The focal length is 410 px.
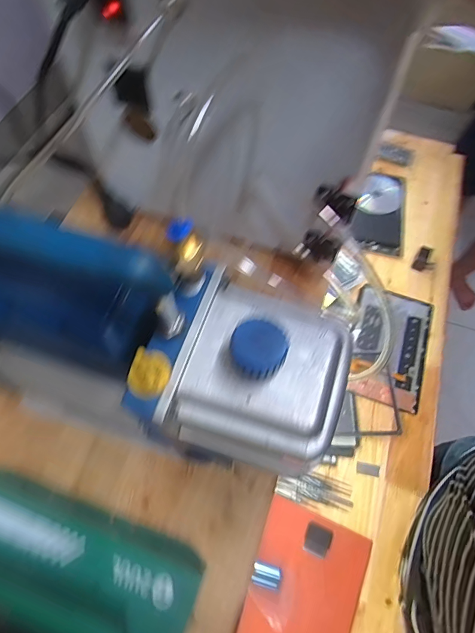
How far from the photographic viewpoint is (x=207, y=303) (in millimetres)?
286

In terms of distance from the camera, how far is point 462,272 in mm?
1306

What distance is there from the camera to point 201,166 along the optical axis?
41.0 centimetres

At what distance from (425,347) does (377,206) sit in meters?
0.306

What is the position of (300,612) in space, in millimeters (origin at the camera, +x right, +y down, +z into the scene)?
(83, 395, 541)

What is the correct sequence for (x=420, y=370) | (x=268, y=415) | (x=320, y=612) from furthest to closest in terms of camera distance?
(x=420, y=370)
(x=320, y=612)
(x=268, y=415)

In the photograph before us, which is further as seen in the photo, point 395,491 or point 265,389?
point 395,491

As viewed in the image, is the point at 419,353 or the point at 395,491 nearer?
the point at 395,491

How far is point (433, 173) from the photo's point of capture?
0.862 metres

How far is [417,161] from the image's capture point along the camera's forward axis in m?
0.874

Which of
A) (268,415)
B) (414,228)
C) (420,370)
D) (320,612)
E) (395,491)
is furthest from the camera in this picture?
(414,228)

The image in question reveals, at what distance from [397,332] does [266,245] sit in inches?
15.08

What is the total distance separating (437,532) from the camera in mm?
386

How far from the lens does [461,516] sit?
13.17 inches

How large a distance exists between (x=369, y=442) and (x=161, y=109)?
0.550 m

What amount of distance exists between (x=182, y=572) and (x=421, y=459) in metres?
0.454

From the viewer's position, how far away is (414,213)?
83.8 cm

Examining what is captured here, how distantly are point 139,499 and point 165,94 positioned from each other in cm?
35.6

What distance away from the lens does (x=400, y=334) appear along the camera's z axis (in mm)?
734

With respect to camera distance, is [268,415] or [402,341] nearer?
[268,415]

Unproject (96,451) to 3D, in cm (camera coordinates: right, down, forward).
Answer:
(-13.0, 12.4, 37.2)

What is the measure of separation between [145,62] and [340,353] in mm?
277

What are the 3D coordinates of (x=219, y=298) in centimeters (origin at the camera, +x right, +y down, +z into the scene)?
(-1.3, -1.3, 29.1)
